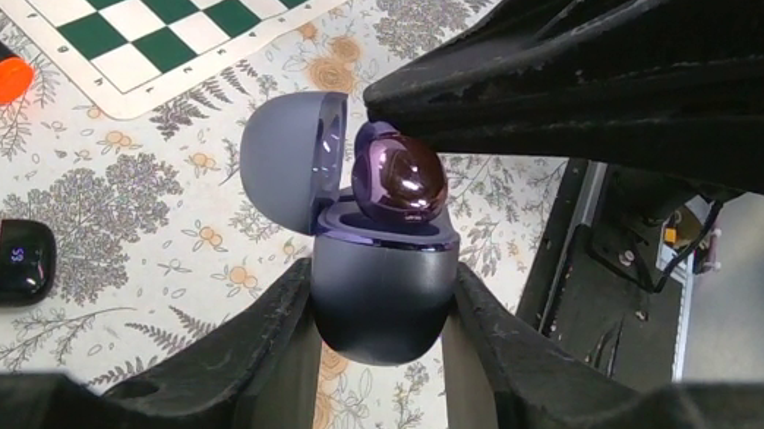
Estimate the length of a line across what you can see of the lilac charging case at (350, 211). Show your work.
True size: about 5.3 cm
Edges: (288, 93), (425, 351)
Size in pixels = sqrt((425 - 288)^2 + (351 - 93)^2) = 292 px
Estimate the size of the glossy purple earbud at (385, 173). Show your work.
True size: about 1.7 cm
Edges: (351, 173), (444, 173)
Size in pixels = 444 - 351 = 93 px
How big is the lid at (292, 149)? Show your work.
True size: about 2.4 cm
Edges: (286, 227), (297, 92)
Size in pixels = sqrt((297 - 286)^2 + (227 - 92)^2) = 135 px
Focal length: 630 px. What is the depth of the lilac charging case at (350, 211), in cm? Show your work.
Distance from the camera = focal length * true size / size in pixels = 630 * 5.3 / 292 = 11.4 cm
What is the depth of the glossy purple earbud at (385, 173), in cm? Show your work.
Distance from the camera = focal length * true size / size in pixels = 630 * 1.7 / 93 = 11.5 cm
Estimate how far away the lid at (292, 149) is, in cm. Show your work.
Distance from the camera = focal length * true size / size in pixels = 630 * 2.4 / 135 = 11.2 cm
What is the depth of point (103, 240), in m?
0.402
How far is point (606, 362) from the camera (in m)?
0.517
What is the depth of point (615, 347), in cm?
52.8
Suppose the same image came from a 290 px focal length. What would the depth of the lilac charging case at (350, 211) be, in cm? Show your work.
Distance from the camera = focal length * true size / size in pixels = 290 * 5.3 / 292 = 5.3 cm
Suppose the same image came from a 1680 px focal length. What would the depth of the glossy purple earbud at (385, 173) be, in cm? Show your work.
Distance from the camera = focal length * true size / size in pixels = 1680 * 1.7 / 93 = 30.7 cm
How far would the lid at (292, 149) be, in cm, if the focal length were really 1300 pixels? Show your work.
Distance from the camera = focal length * true size / size in pixels = 1300 * 2.4 / 135 = 23.1 cm
